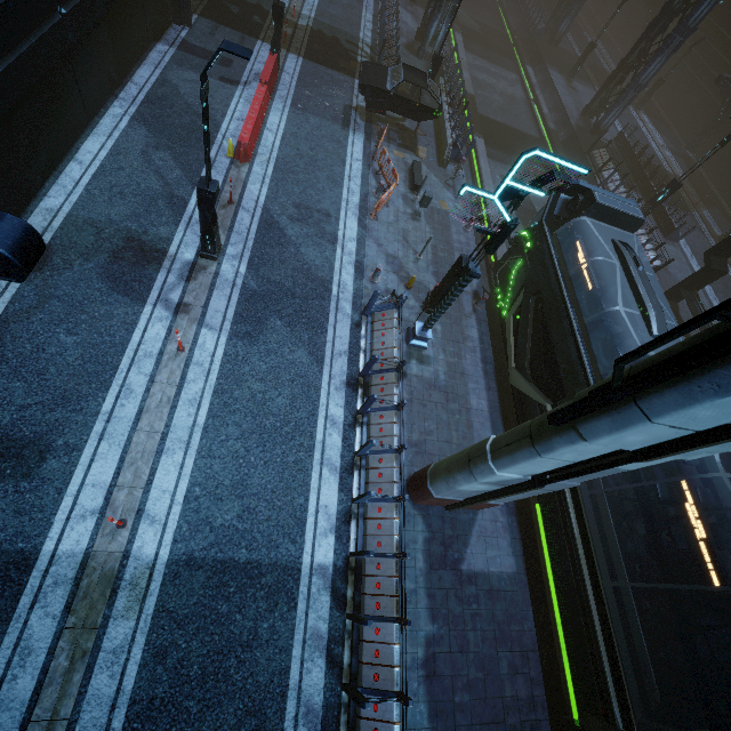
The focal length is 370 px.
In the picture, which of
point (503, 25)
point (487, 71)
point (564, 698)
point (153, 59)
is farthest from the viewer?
point (503, 25)

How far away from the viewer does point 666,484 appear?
310 inches

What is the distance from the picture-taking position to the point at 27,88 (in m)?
9.07

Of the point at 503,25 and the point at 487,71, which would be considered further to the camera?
the point at 503,25

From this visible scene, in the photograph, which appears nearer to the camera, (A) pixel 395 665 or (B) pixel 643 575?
(A) pixel 395 665

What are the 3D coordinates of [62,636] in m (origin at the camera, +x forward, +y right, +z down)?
(6.56, -5.44, 4.87)

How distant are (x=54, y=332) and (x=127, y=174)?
20.1 ft

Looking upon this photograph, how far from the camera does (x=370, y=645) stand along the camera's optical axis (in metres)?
7.62

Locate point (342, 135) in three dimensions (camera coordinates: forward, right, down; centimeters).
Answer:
(1664, -107, -1048)

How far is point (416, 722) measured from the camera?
7.62m

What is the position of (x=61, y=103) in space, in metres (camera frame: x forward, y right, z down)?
(10.66, -8.87, -7.64)

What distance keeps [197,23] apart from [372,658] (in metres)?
25.3

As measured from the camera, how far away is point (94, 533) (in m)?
7.40

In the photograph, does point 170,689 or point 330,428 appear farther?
point 330,428

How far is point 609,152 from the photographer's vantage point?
26.2 metres

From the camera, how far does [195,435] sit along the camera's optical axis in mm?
8828

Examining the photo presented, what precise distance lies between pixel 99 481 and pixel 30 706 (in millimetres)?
3645

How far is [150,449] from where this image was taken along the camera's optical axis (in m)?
8.37

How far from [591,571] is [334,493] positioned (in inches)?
241

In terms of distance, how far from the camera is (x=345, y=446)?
32.5 ft

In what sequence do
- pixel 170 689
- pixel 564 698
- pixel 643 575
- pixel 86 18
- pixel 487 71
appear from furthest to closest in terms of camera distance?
pixel 487 71 > pixel 86 18 > pixel 564 698 > pixel 643 575 > pixel 170 689

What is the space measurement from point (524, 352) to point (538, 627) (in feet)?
26.0

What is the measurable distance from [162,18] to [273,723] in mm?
24670
